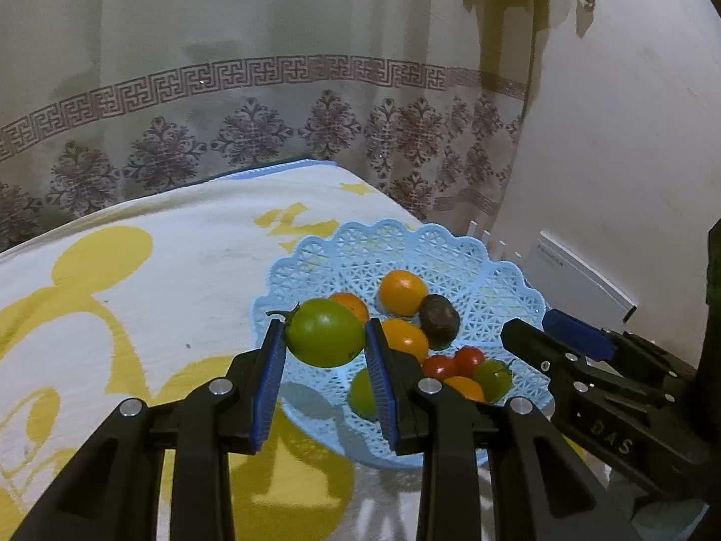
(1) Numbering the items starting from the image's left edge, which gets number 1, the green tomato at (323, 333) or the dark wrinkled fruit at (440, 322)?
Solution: the green tomato
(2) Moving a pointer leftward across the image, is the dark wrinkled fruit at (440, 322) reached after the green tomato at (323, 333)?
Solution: no
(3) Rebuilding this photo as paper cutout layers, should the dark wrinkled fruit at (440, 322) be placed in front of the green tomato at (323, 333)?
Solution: no
